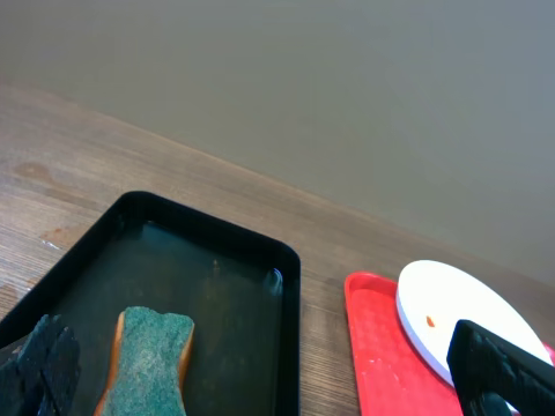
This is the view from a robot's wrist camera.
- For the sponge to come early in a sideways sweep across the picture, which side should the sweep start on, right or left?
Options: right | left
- left
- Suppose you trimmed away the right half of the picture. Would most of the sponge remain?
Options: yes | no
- yes
